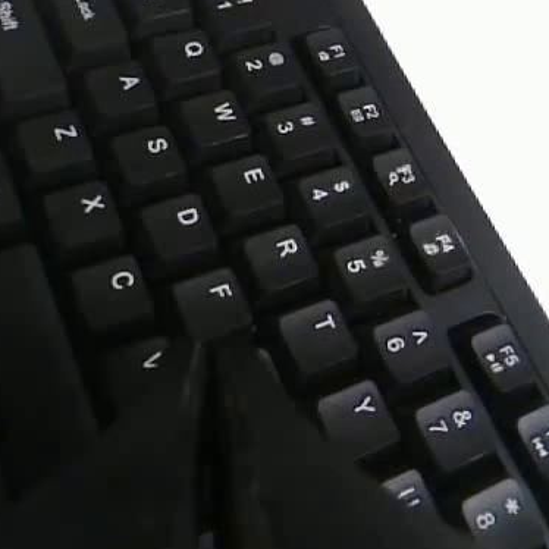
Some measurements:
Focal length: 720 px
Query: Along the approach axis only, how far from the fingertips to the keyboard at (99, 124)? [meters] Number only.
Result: 0.065
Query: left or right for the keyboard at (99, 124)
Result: left
